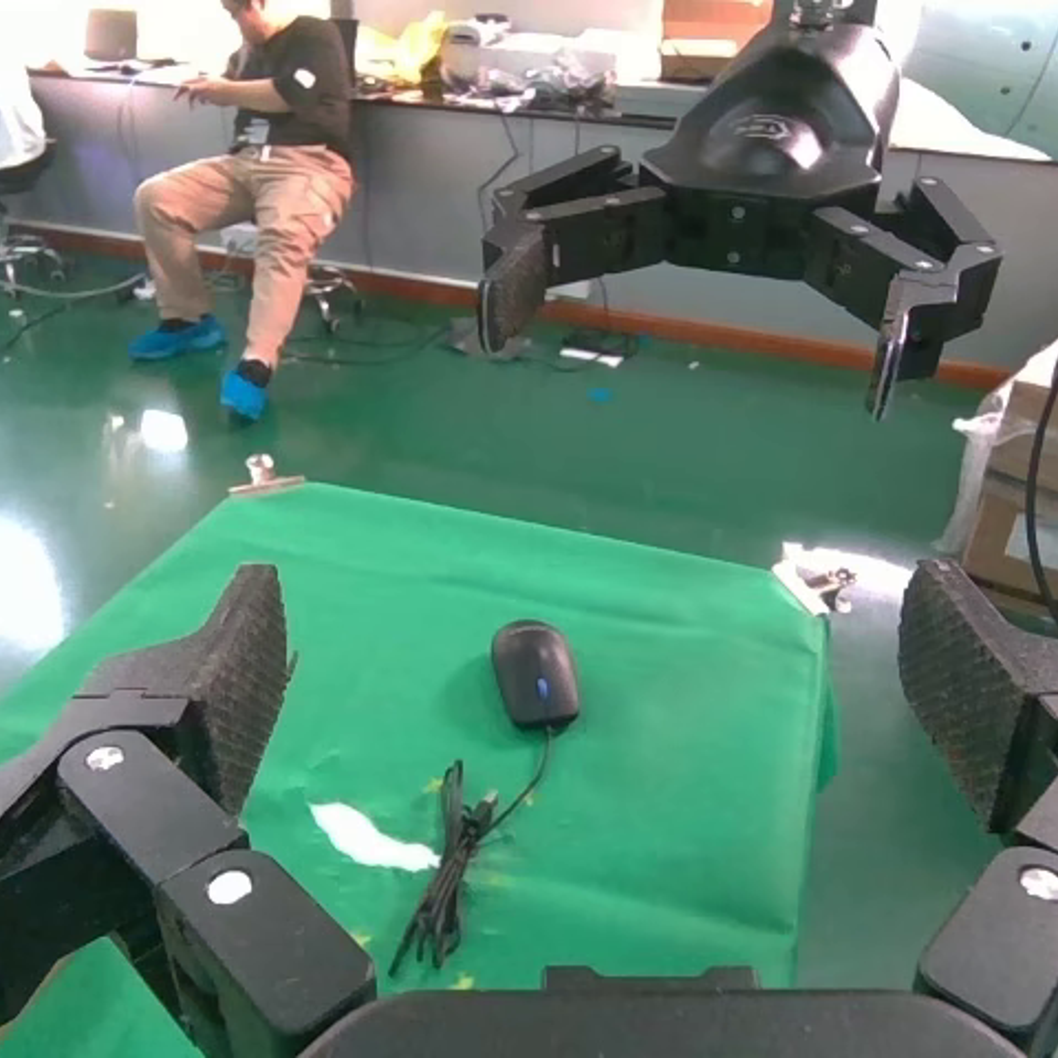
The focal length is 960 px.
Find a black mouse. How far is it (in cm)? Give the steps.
Pixel: (534, 671)
Edge pixels: (497, 683), (573, 669)
Apparent span = √((573 − 497)² + (683 − 669)²) = 77 px
Real span ≈ 5.7 cm
Depth = focal length × real span ÷ apparent span = 960 × 5.7 ÷ 77 = 71.1 cm
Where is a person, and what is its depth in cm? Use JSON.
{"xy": [258, 135], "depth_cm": 282.9}
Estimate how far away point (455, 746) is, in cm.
67.8
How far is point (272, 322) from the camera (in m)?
2.720
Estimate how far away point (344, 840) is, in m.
0.605
